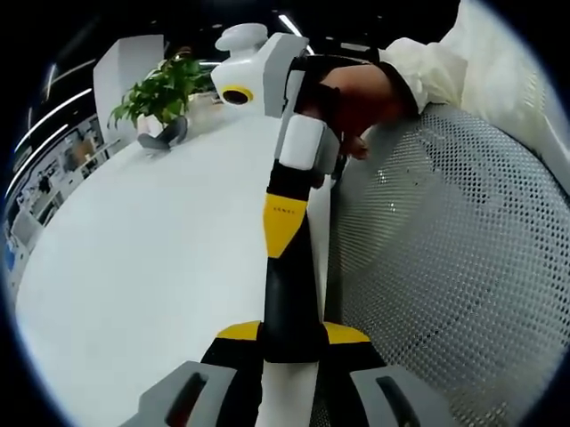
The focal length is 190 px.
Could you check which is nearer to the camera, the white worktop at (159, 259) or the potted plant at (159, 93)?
The white worktop

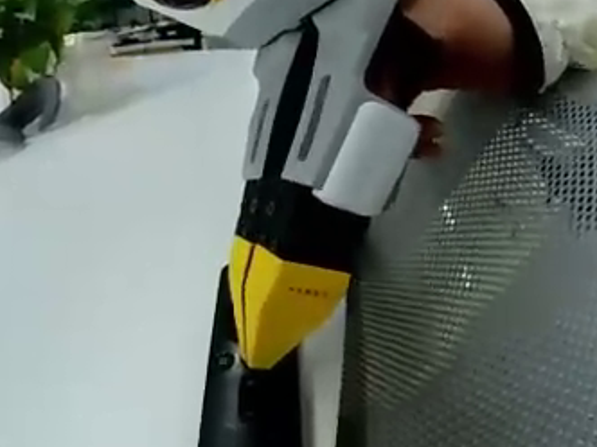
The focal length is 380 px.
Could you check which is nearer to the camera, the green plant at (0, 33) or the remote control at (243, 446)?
The remote control

